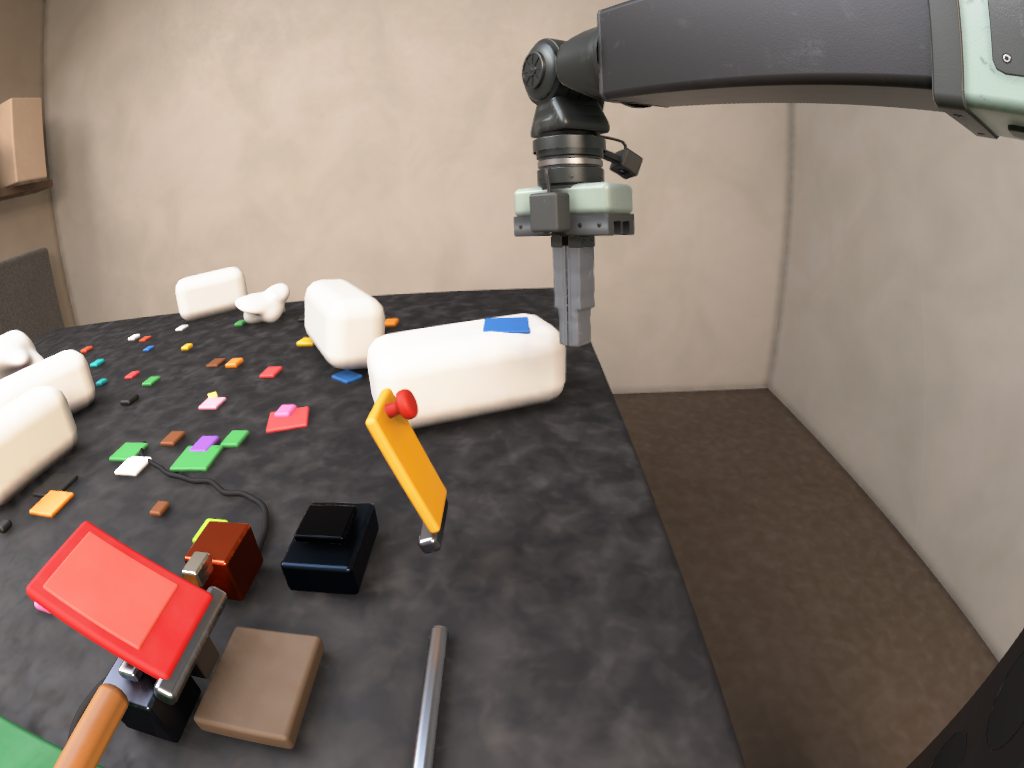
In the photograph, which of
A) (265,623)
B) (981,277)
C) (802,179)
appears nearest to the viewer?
(265,623)

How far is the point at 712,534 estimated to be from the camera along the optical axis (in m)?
1.54

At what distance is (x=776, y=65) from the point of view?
22.3 cm

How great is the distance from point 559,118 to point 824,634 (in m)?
1.38

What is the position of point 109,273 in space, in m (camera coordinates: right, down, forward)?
(-2.199, -0.604, 2.239)

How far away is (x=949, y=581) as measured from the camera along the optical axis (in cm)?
112.8

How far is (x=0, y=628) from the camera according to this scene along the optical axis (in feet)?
1.04

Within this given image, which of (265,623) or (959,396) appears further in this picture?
(959,396)

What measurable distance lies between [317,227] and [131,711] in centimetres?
224.3

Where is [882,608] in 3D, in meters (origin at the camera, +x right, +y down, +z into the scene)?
(1.058, 0.641, 1.143)

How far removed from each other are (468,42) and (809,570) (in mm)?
2325

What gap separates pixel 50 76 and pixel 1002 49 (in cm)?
357.9

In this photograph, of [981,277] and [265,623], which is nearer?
[265,623]

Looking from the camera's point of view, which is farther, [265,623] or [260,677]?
[265,623]

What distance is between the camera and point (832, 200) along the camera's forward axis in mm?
1766

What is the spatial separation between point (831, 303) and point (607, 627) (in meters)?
2.00

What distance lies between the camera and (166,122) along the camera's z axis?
6.378 feet

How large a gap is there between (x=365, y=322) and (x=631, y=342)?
1759mm

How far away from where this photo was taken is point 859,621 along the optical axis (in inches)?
44.20

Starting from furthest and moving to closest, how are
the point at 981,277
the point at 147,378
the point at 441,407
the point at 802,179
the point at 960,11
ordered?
the point at 802,179
the point at 981,277
the point at 147,378
the point at 441,407
the point at 960,11

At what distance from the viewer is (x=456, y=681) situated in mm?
350

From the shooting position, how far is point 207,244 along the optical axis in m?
2.21

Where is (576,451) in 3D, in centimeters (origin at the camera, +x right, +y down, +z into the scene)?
(8.1, 8.5, 65.3)
